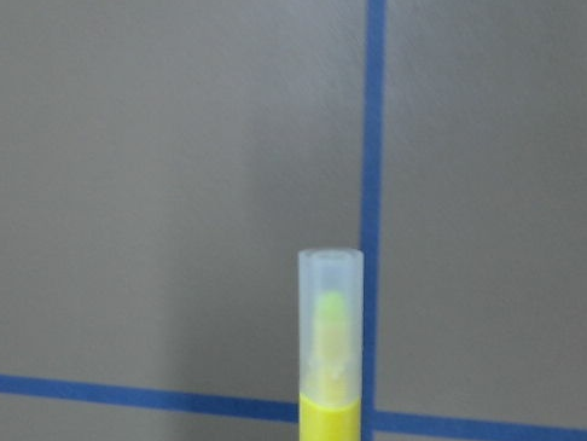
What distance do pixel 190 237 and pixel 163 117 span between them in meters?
0.069

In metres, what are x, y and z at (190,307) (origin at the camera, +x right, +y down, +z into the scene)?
(-0.055, 0.047, 0.298)

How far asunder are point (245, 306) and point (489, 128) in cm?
15.5

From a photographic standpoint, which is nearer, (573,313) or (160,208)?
(573,313)

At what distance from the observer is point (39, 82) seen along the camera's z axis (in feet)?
1.047

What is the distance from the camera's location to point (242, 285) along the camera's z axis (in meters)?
0.295

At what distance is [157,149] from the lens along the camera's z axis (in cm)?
30.7

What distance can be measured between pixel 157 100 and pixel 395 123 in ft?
0.430

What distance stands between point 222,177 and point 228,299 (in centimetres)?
6.6

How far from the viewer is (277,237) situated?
29.4 centimetres

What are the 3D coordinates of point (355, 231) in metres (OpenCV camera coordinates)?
(0.032, 0.006, 0.289)

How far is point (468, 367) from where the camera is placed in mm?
277

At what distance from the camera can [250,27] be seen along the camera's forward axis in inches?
11.98

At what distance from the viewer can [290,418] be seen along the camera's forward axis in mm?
286

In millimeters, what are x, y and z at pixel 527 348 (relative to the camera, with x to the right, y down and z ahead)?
(114, 62, 274)

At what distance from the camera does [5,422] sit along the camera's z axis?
0.307m

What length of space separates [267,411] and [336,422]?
158mm

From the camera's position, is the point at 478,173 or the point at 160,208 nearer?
the point at 478,173

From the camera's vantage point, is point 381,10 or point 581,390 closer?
point 581,390

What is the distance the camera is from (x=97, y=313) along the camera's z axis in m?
0.304

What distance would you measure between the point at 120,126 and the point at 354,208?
0.139m
